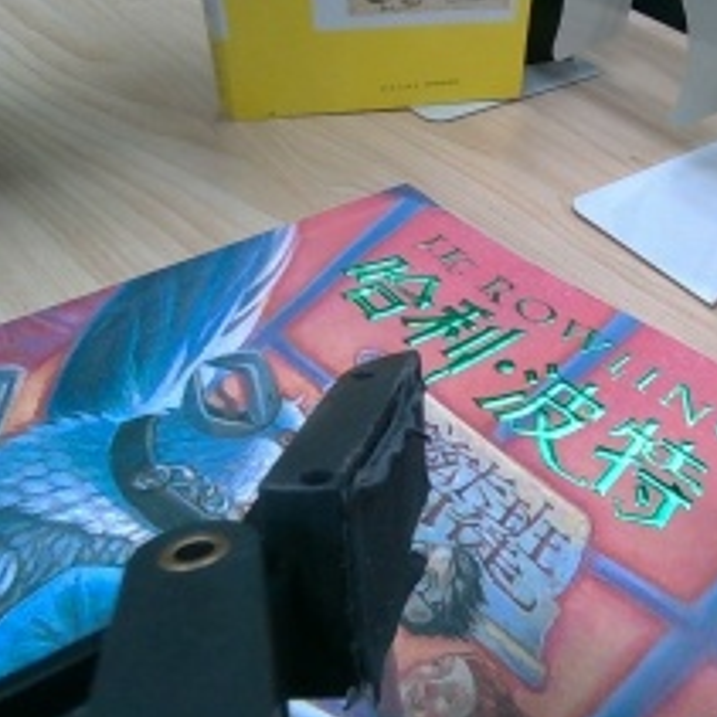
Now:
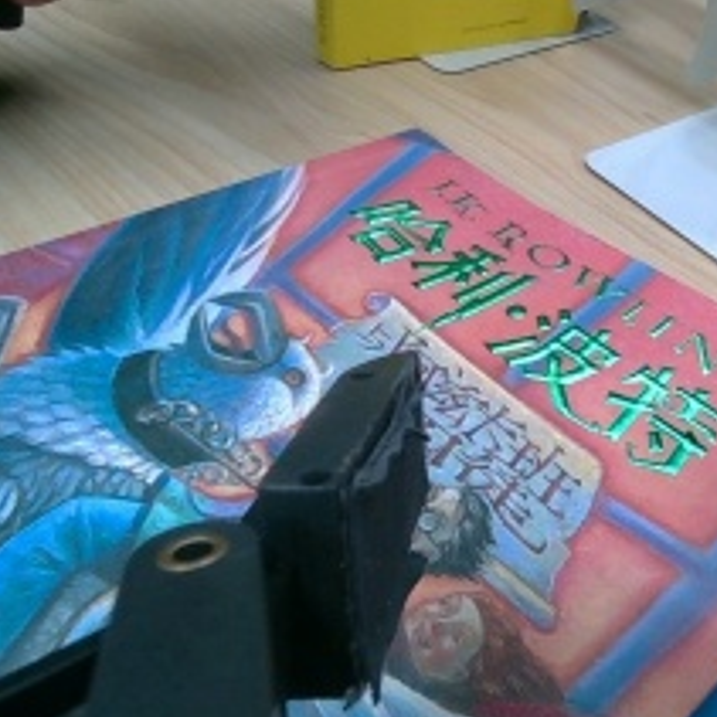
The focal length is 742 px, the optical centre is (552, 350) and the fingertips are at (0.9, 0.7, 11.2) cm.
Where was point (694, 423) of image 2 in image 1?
[679, 474]
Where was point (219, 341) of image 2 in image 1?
[213, 404]
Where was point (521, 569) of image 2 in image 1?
[512, 627]
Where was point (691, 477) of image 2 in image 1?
[677, 530]
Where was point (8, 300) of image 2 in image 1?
[7, 369]
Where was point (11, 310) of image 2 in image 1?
[11, 379]
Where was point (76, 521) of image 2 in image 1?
[74, 591]
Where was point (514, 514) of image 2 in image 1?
[505, 572]
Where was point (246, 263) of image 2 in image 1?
[240, 324]
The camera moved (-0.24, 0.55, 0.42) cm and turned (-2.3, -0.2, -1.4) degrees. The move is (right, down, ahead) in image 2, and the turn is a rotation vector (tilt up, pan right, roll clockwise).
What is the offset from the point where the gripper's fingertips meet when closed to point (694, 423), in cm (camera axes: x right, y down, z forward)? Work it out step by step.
Same point in image 1: (679, 474)
Lens distortion: small
Corrected for the turn = (679, 474) rotated by (2.3, 0.2, 1.4) degrees = (678, 447)
Parallax in y = 447 - 423 = 24 px
Pixels from centre = 447 - 350 = 97 px
Depth = (focal length · move down - pixels from centre · move ahead) / parallax = (742 · 0.55 - 97 · 0.42) / 24 = (408.1 - 40.74) / 24 = 367.36 / 24 = 15.3 cm
Right of the camera = (x - centre x) · depth / focal length = (694 - 552) · 15.3 / 742 = 2.9 cm
Down from the camera = (y - centre y) · depth / focal length = (423 - 350) · 15.3 / 742 = 1.5 cm
Offset = (right, down, depth) - fingertips = (2.9, 1.5, 15.3) - (0.9, 0.7, 11.2) = (2.0, 0.8, 4.1) cm
Between the fingers? no
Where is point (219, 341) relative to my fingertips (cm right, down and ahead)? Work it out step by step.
Same point in image 1: (213, 404)
Lens distortion: small
Corrected for the turn = (213, 404) rotated by (2.3, 0.2, 1.4) degrees = (216, 366)
Parallax in y = 366 - 341 = 25 px
Pixels from centre = 366 - 350 = 16 px
Depth = (focal length · move down - pixels from centre · move ahead) / parallax = (742 · 0.55 - 16 · 0.42) / 25 = (408.1 - 6.72) / 25 = 401.38 / 25 = 16.1 cm
Right of the camera = (x - centre x) · depth / focal length = (219 - 552) · 16.1 / 742 = -7.2 cm
Down from the camera = (y - centre y) · depth / focal length = (341 - 350) · 16.1 / 742 = -0.2 cm
Offset = (right, down, depth) - fingertips = (-7.2, -0.2, 16.1) - (0.9, 0.7, 11.2) = (-8.1, -0.9, 4.9) cm
Between the fingers? no
